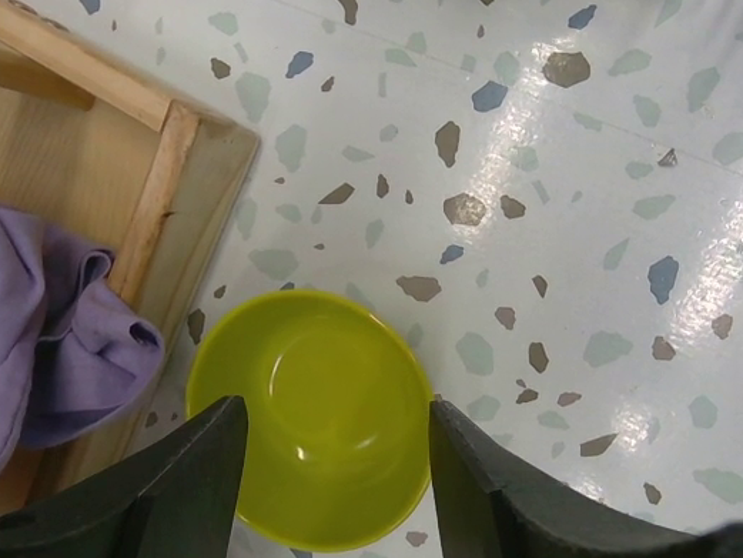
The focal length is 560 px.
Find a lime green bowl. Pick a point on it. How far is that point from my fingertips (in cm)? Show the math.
Where the fingertips would meet: at (336, 410), depth ≈ 14.8 cm
Lime green bowl: at (334, 388), depth ≈ 27.0 cm
Forward = object depth − fingertip depth = 27.0 − 14.8 = 12.2 cm
Right of the fingertips ≈ -0.8 cm
Down from the fingertips ≈ 1.0 cm
Total distance = √(forward² + right² + down²) = √(12.2² + (-0.8)² + 1.0²) = 12.3 cm
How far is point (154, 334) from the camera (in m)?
0.216
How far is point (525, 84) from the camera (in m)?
0.237
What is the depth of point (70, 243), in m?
0.291
